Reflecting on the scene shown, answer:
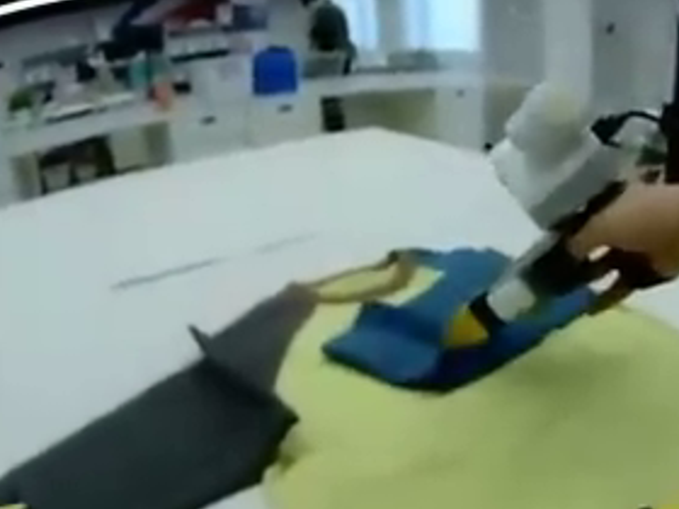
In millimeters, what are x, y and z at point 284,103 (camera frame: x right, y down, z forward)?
(-275, -777, 2544)

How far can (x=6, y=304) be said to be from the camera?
51.4cm

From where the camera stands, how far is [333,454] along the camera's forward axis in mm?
302

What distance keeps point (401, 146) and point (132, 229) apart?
625mm

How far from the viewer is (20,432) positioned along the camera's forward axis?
0.310 m

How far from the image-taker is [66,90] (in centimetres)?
487.9

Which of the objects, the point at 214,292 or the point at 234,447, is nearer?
the point at 234,447

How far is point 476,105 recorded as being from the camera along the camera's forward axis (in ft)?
10.506

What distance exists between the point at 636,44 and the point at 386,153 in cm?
410.9

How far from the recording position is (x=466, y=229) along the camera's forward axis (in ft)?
2.055

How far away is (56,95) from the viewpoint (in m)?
4.843

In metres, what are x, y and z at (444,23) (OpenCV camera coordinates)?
(1.073, -2.391, 4.837)

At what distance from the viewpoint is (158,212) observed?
30.47 inches

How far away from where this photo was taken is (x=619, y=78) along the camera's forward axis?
4.029 meters

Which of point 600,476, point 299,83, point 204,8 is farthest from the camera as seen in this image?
point 204,8

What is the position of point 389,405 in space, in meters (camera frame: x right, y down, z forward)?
(0.034, 0.103, 0.340)

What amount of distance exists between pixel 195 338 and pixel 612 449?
0.324 m

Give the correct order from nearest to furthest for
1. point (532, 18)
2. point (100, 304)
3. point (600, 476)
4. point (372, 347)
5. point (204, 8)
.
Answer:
point (600, 476)
point (372, 347)
point (100, 304)
point (532, 18)
point (204, 8)

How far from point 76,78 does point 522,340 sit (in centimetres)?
578.4

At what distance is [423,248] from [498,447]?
31.0 centimetres

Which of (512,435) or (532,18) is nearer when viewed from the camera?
(512,435)

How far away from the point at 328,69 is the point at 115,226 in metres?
3.104
